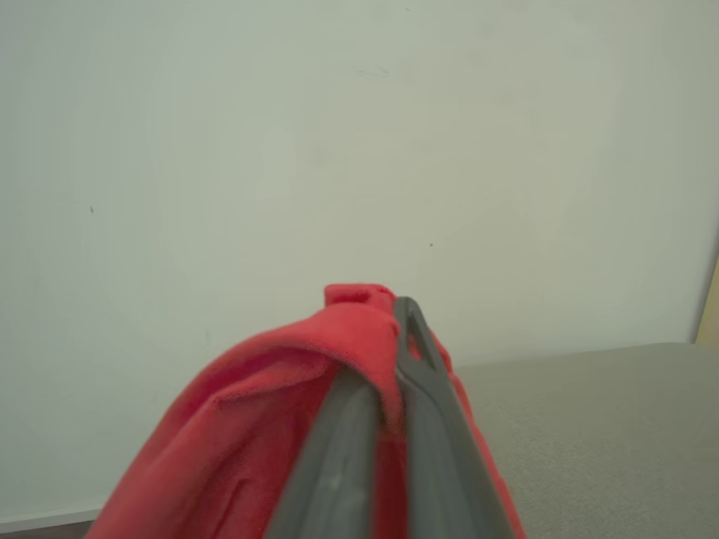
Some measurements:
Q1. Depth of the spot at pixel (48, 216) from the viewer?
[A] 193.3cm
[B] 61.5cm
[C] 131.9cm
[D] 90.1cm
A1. [B]

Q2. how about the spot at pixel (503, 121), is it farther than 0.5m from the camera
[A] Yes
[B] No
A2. [A]

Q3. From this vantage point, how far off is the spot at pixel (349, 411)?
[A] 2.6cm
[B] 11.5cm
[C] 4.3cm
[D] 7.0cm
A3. [D]

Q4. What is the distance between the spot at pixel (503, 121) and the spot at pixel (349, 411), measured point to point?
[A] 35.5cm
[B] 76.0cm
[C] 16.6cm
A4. [B]

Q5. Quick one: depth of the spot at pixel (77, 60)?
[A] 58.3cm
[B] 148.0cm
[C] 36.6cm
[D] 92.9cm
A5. [A]

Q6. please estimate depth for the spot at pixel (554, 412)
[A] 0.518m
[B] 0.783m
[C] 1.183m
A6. [A]

